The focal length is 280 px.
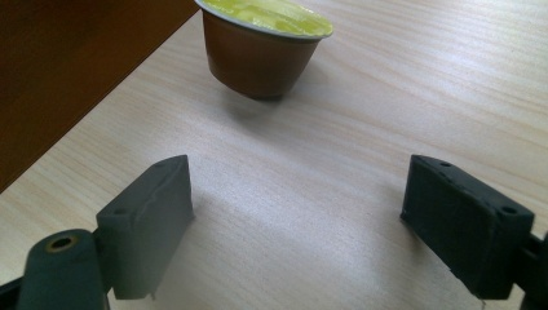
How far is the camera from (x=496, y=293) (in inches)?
2.40

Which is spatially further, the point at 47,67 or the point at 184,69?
the point at 184,69

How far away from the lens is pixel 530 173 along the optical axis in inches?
4.39

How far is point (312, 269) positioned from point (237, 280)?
0.026 meters

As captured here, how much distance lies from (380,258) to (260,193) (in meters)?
0.049

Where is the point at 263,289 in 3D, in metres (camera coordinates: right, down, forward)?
(-0.003, 0.045, 0.093)

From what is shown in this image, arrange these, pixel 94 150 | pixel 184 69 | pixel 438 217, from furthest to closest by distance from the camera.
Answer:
pixel 184 69
pixel 94 150
pixel 438 217

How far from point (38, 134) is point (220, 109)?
0.074m

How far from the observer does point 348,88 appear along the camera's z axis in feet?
0.437

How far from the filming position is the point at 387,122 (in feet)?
0.407

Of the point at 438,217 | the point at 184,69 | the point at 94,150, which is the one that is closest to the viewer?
the point at 438,217

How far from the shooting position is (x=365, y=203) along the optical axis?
4.20 inches

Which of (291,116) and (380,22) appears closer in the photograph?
(291,116)

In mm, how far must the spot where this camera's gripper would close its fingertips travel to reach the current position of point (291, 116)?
27

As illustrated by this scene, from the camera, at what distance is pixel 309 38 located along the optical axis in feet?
0.322

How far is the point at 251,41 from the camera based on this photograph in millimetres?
94

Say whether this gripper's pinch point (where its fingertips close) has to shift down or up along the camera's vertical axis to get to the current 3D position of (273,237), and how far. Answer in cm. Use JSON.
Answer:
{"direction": "down", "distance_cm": 2.3}

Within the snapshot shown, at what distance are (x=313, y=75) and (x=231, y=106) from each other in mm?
43

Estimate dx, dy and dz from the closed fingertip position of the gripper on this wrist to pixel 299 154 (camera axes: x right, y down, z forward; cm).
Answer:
(0.2, -0.7, 0.5)

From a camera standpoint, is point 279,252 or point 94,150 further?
point 94,150

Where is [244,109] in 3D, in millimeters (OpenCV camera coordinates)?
(-13, -21, 128)

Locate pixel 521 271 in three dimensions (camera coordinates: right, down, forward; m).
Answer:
(0.050, 0.024, 0.056)

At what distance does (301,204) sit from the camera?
10.7 cm

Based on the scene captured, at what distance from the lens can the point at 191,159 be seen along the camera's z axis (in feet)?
0.383

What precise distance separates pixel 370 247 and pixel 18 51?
0.452 feet

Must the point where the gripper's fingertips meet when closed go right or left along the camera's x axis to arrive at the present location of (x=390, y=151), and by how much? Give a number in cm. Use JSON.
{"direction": "right", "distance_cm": 4.0}

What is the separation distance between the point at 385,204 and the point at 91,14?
0.136 metres
